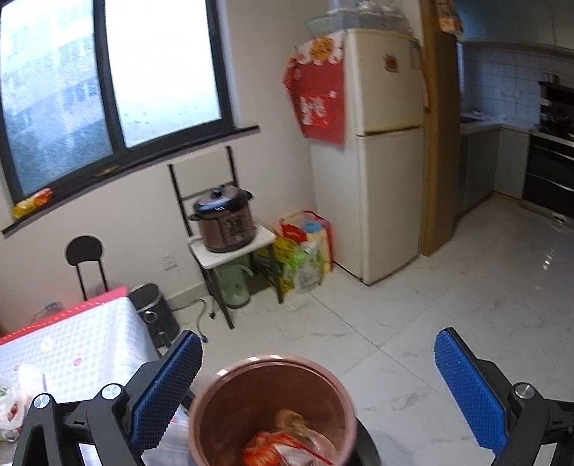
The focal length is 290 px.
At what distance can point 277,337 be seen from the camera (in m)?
1.403

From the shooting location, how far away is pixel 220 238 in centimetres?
131.0

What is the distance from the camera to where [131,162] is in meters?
1.359

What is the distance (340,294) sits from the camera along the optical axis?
1617mm

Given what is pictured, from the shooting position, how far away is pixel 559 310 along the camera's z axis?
106.6 cm

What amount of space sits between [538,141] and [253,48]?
8.208ft

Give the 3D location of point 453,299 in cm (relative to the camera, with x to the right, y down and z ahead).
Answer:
(92.3, 36.8, 139.3)

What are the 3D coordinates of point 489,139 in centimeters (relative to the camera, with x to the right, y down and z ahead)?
(180.3, -89.1, 205.3)

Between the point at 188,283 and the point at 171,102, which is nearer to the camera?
the point at 171,102

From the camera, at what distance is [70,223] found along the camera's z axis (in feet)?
3.963

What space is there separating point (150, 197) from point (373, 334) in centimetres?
135.2

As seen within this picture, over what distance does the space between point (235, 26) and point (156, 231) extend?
123.7 centimetres

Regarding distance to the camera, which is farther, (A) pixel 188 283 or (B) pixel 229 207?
(A) pixel 188 283

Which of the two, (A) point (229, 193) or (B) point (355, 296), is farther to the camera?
(B) point (355, 296)

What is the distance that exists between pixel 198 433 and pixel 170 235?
1.353 metres

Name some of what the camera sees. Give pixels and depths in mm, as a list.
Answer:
- white-clothed table (97, 335): 525 mm
- brown round bin (273, 424): 518 mm
- black chair (83, 256): 1028 mm
- cooker (224, 220): 1269 mm
- fridge (383, 152): 1303 mm

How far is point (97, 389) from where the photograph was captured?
39.1 centimetres

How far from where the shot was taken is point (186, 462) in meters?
0.328
